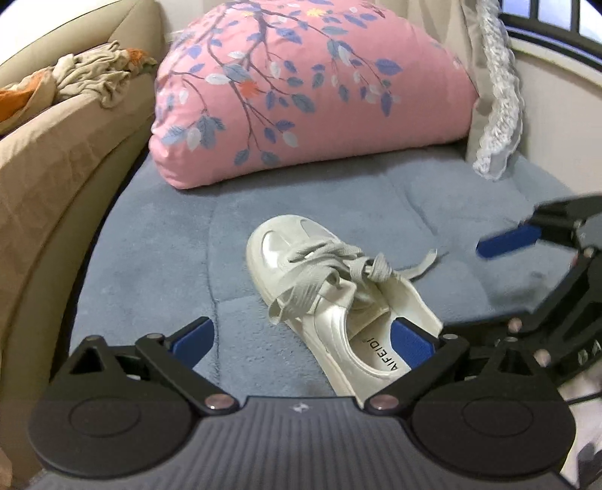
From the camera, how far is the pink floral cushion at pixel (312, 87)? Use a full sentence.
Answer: From the viewpoint of this photo, the pink floral cushion at pixel (312, 87) is 0.347 meters away.
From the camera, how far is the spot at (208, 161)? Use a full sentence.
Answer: From the viewpoint of this photo, the spot at (208, 161) is 0.373 meters away.
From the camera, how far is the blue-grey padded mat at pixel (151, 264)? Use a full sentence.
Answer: From the viewpoint of this photo, the blue-grey padded mat at pixel (151, 264) is 0.302 meters away.
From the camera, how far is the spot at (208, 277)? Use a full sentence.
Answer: From the viewpoint of this photo, the spot at (208, 277) is 0.294 meters away.
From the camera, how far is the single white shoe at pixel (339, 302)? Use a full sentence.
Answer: From the viewpoint of this photo, the single white shoe at pixel (339, 302) is 0.183 meters away.
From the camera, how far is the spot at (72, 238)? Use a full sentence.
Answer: From the viewpoint of this photo, the spot at (72, 238) is 0.621 meters away.
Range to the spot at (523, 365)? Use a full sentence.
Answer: Along the camera's viewing axis, the spot at (523, 365) is 0.065 meters out.
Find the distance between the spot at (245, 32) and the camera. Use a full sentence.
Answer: Judging by eye, the spot at (245, 32) is 0.321 meters from the camera.
